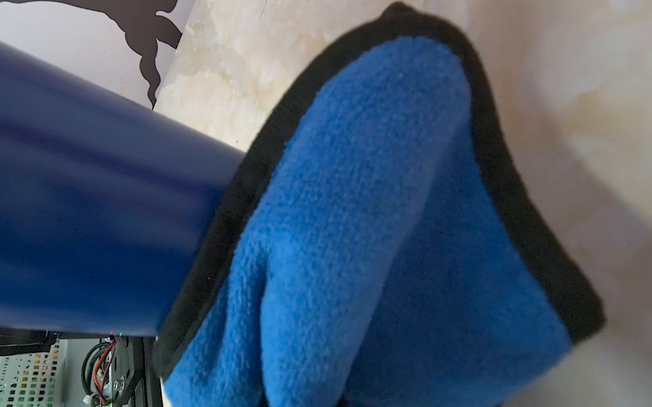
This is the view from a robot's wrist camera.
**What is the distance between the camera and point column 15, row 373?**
About 46.3 cm.

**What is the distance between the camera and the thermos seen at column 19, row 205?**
About 6.2 cm.

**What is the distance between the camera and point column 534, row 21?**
About 14.7 cm.

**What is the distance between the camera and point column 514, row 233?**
About 9.4 cm.

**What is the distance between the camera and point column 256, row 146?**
About 8.0 cm.

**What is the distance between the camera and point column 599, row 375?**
About 10.3 cm.

